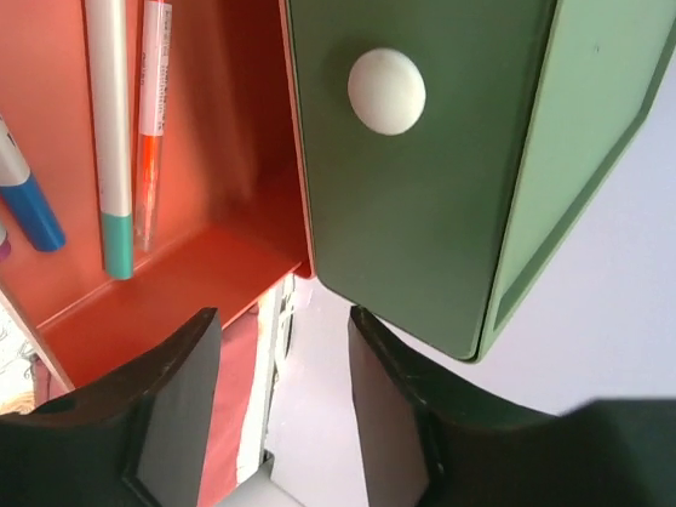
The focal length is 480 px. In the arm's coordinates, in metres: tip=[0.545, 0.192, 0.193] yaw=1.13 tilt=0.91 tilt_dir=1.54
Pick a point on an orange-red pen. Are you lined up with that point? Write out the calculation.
Orange-red pen: pixel (158, 13)
Going straight down, the gripper lands at: (127, 230)
Offset right in the image ≈ 0.026 m
Offset up in the image ≈ 0.080 m
Image right, in the arm's axes = (cos(yaw), sin(yaw)) = (cos(1.13), sin(1.13)) = (0.427, 0.904)
Image up, in the arm's axes = (-sin(yaw), cos(yaw)) = (-0.904, 0.427)
Move = offset right · image right + offset up · image up = 0.026 · (0.427, 0.904) + 0.080 · (-0.904, 0.427) = (-0.061, 0.058) m
New position = tip + move = (0.545, 0.192) + (-0.061, 0.058) = (0.484, 0.250) m
Distance to move = √((-0.061)² + 0.058²) = 0.084 m
Lined up (within 0.02 m)? 0.084 ≥ 0.02, so no
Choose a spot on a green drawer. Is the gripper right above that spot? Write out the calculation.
Green drawer: pixel (440, 218)
Going straight down, the gripper lands at: (127, 230)
Offset right in the image ≈ 0.034 m
Offset up in the image ≈ 0.031 m
Image right, in the arm's axes = (cos(yaw), sin(yaw)) = (cos(1.13), sin(1.13)) = (0.427, 0.904)
Image up, in the arm's axes = (-sin(yaw), cos(yaw)) = (-0.904, 0.427)
Move = offset right · image right + offset up · image up = 0.034 · (0.427, 0.904) + 0.031 · (-0.904, 0.427) = (-0.014, 0.044) m
New position = tip + move = (0.545, 0.192) + (-0.014, 0.044) = (0.531, 0.236) m
Distance to move = √((-0.014)² + 0.044²) = 0.046 m
Lined up (within 0.02 m)? 0.046 ≥ 0.02, so no
